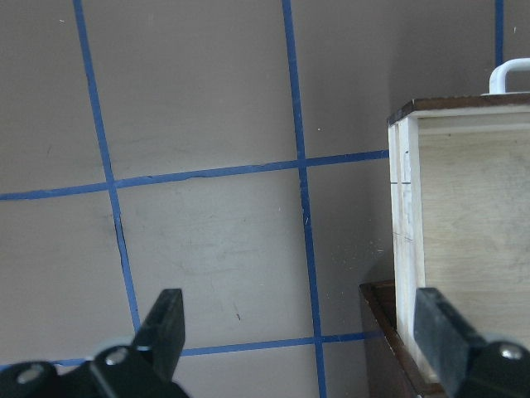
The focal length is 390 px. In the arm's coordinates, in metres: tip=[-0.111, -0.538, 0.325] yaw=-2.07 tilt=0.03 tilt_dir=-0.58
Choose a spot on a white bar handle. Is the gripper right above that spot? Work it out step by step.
White bar handle: at (498, 72)
Going straight down, the gripper lands at: (286, 184)
Gap right in the picture ≈ 0.178 m
Gap up in the picture ≈ 0.111 m
Picture right, in the arm's axes = (cos(yaw), sin(yaw)) = (cos(-2.07), sin(-2.07)) = (-0.479, -0.878)
Picture up, in the arm's axes = (-sin(yaw), cos(yaw)) = (0.878, -0.479)
Move = gap right × picture right + gap up × picture up = 0.178 × (-0.479, -0.878) + 0.111 × (0.878, -0.479) = (0.012, -0.209) m
New position = tip + move = (-0.111, -0.538) + (0.012, -0.209) = (-0.099, -0.747) m
Length of the move = √(0.012² + (-0.209)²) = 0.209 m
Lined up (within 0.02 m)? 0.209 ≥ 0.02, so no
